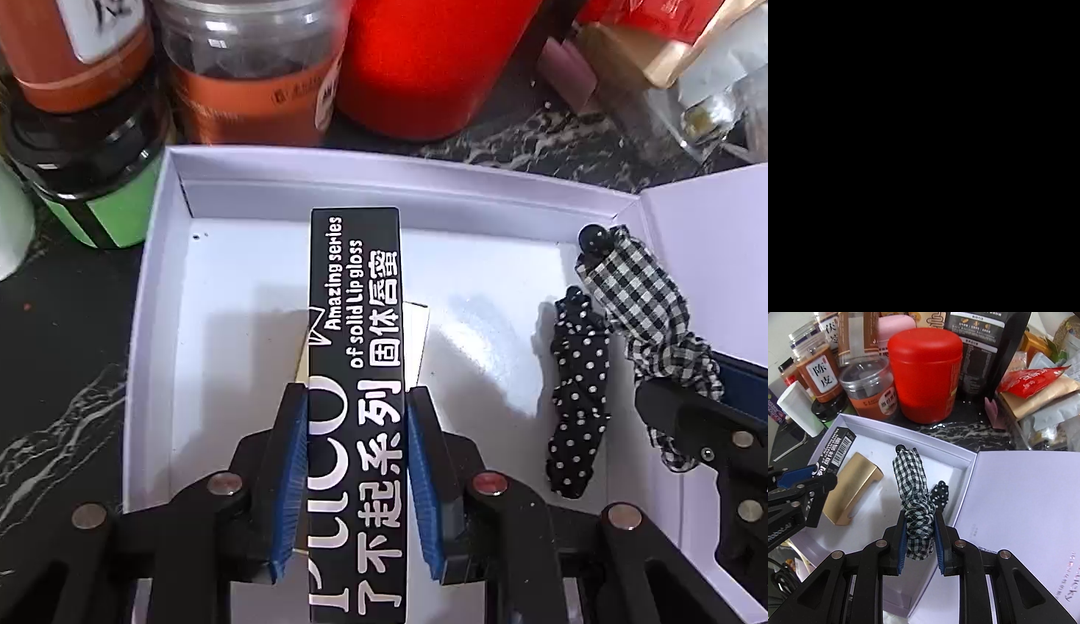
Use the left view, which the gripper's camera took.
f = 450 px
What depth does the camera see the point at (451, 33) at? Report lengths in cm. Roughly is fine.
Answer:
That's 17 cm.
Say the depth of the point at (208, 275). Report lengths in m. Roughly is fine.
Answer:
0.20 m, roughly.
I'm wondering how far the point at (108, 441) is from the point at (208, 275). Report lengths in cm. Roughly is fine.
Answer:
Roughly 9 cm.
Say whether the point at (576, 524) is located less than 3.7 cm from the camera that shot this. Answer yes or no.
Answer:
No
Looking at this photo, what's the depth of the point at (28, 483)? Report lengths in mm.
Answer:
That's 152 mm.
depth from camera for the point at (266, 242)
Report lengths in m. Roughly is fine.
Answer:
That's 0.21 m.
